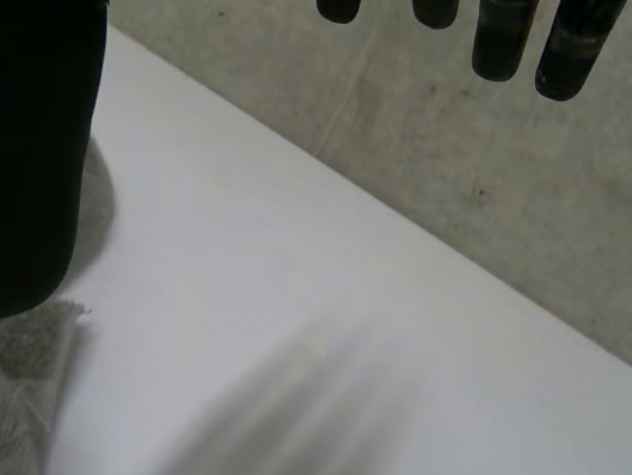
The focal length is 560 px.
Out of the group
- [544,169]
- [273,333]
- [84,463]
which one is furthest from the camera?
[544,169]

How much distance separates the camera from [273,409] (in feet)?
1.111

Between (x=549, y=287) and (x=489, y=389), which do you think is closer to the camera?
(x=489, y=389)

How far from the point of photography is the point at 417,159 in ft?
2.226

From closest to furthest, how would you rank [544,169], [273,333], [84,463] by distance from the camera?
[84,463] → [273,333] → [544,169]

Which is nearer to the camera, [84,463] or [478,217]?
[84,463]

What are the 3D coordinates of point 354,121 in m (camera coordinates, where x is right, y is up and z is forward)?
(0.049, 0.147, 0.704)

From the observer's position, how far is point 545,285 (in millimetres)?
648

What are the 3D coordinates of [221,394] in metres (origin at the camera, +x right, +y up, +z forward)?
(-0.056, -0.094, 0.331)

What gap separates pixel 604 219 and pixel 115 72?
1.966ft

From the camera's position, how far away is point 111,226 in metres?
0.420

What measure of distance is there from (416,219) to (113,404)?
1.574 ft

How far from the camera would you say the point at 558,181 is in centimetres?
61.2

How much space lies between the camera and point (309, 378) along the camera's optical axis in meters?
0.375

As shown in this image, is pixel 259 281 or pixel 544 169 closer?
pixel 259 281

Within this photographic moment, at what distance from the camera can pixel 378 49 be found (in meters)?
0.665

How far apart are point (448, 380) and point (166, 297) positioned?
0.232 meters

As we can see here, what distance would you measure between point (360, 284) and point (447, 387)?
0.123 m

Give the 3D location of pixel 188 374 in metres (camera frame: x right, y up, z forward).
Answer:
(-0.076, -0.082, 0.333)

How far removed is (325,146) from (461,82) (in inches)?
7.60

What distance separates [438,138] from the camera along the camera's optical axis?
2.165ft

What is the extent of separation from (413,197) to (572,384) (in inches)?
11.11

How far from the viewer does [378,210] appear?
0.682m
